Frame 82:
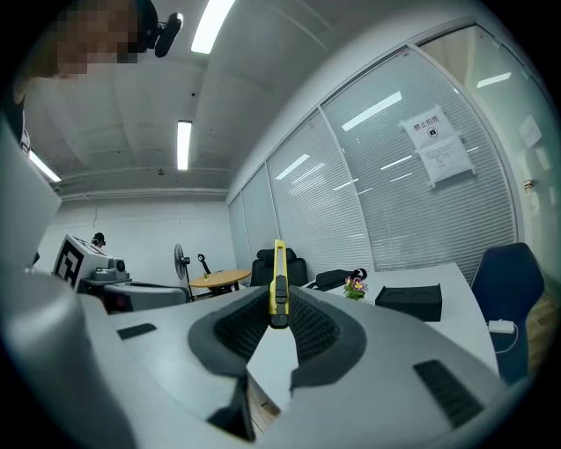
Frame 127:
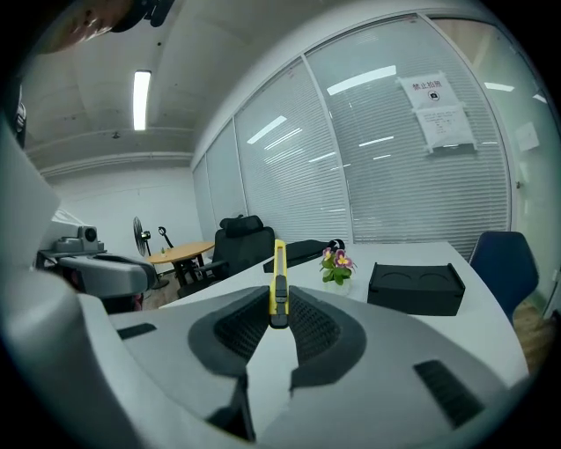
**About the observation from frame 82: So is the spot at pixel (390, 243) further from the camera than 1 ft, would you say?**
yes

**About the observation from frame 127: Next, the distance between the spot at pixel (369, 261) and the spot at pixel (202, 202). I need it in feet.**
about 10.0 ft

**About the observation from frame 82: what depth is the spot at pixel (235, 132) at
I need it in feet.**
about 8.2 ft

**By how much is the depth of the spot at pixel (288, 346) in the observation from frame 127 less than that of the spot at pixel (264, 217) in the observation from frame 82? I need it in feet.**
6.0 ft

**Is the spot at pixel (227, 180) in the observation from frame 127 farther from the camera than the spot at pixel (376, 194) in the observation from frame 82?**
yes

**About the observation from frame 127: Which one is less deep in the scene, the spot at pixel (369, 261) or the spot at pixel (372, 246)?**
the spot at pixel (369, 261)

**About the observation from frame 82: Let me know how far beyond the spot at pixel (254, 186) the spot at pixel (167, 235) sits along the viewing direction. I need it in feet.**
about 1.7 ft

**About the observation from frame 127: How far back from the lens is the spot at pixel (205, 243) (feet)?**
about 6.0 ft

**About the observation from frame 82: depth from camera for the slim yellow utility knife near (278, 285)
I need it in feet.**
about 0.4 ft

